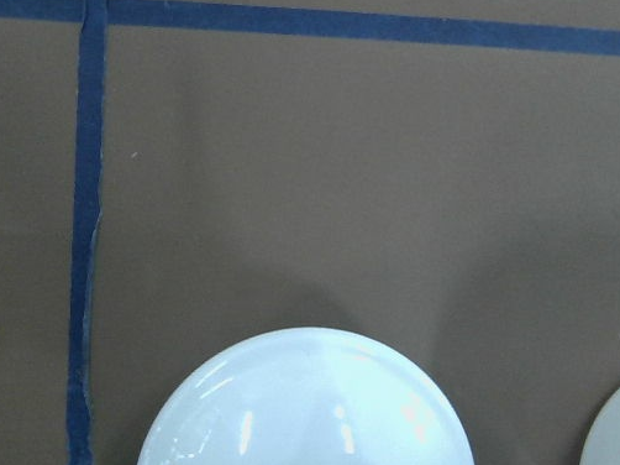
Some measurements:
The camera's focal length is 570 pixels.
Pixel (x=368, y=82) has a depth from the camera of 0.212 m.
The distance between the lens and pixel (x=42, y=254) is 0.201 m.
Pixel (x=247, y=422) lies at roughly 0.179 m from the camera.
